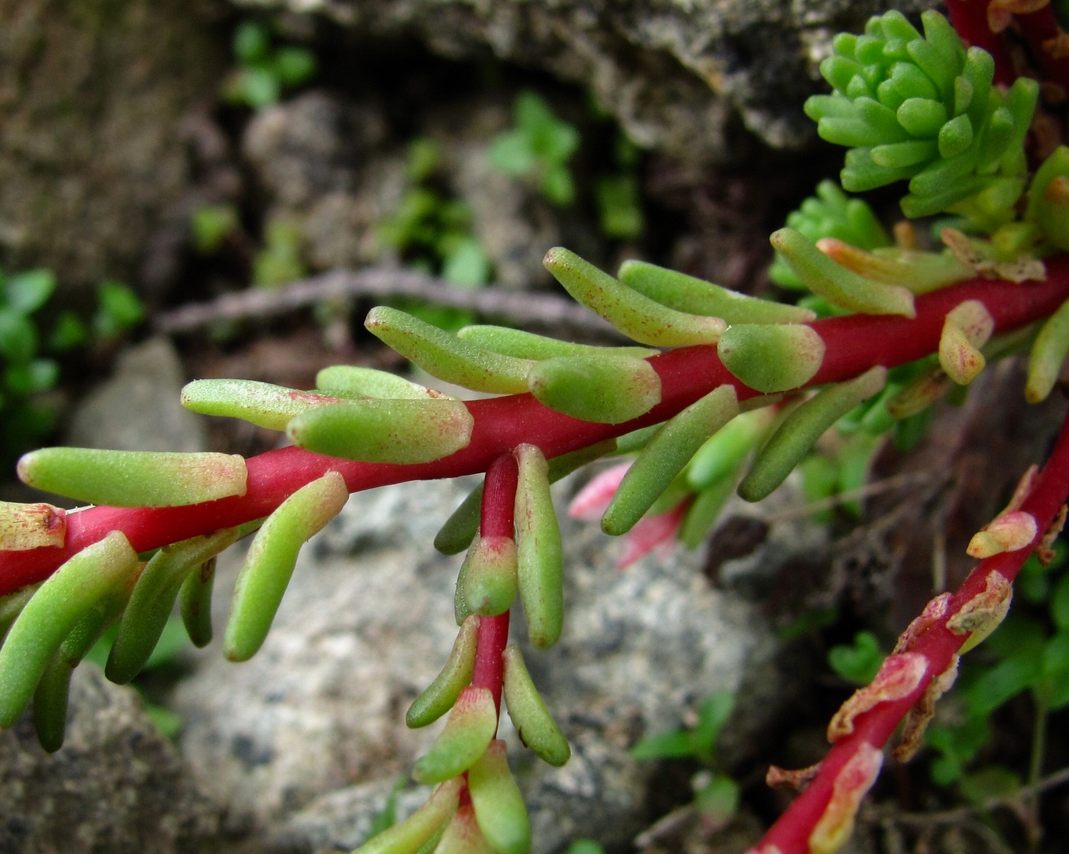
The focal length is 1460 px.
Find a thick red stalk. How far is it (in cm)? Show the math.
Pixel: (495, 527)
Opposite edges: (497, 711), (504, 454)
Apparent span = √((504 - 497)² + (711 - 454)²) = 257 px
Real span ≈ 1.3 cm
Distance from the camera = focal length · real span / apparent span = 1460 · 1.3 / 257 = 7.4 cm
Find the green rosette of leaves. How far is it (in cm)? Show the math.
Pixel: (925, 119)
Opposite edges: (833, 46), (1018, 194)
Apparent span = √((1018 - 833)² + (194 - 46)²) = 237 px
Real span ≈ 1.4 cm
Distance from the camera = focal length · real span / apparent span = 1460 · 1.4 / 237 = 8.6 cm
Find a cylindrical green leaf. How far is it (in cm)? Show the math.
Pixel: (134, 475)
Opposite edges: (18, 472), (245, 480)
Apparent span = √((245 - 18)² + (480 - 472)²) = 227 px
Real span ≈ 1.1 cm
Distance from the camera = focal length · real span / apparent span = 1460 · 1.1 / 227 = 7.1 cm
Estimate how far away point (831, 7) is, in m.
0.10
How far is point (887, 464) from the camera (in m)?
0.12
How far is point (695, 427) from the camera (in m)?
0.08
